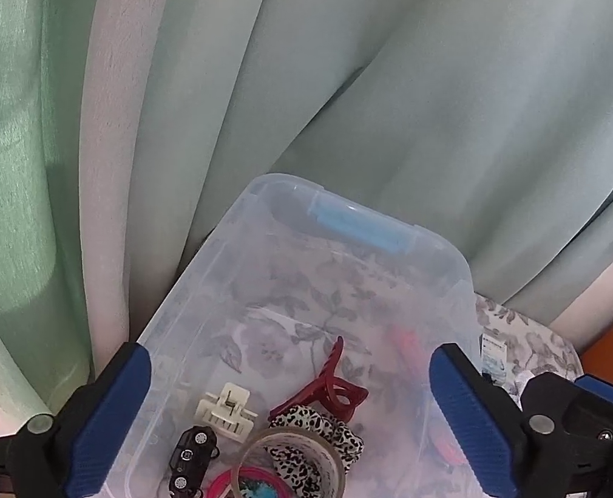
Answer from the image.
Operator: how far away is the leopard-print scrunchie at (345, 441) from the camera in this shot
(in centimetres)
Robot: Looks like 29.8 cm.
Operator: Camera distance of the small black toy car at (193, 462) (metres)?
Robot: 0.247 m, roughly.
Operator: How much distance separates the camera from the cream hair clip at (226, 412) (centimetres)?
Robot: Roughly 27.5 cm.
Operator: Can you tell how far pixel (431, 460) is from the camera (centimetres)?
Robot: 33.1 cm or so.
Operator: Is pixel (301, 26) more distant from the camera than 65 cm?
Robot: No
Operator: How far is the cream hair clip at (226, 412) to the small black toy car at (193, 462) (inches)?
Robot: Around 2.0 in, point to point.
